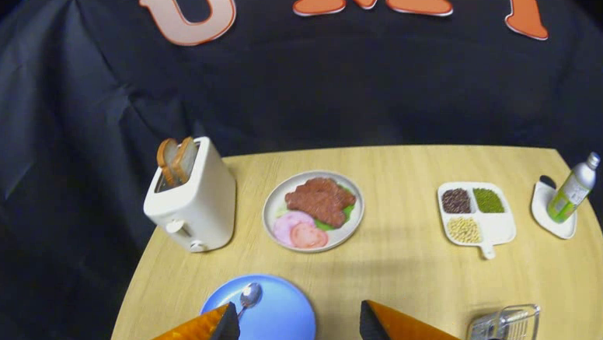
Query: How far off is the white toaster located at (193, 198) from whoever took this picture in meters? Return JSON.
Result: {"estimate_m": 0.386}
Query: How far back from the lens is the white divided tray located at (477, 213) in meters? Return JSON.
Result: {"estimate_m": 0.403}
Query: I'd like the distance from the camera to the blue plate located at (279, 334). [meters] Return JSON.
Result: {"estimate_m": 0.311}
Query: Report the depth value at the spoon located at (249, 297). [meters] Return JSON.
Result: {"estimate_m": 0.363}
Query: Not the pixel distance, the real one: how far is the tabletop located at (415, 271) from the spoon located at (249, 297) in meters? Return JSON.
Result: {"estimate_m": 0.282}
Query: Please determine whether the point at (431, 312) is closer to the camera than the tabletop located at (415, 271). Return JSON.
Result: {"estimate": true}
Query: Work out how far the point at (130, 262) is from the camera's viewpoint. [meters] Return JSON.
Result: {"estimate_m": 0.778}
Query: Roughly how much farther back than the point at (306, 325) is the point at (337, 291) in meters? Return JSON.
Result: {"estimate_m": 0.052}
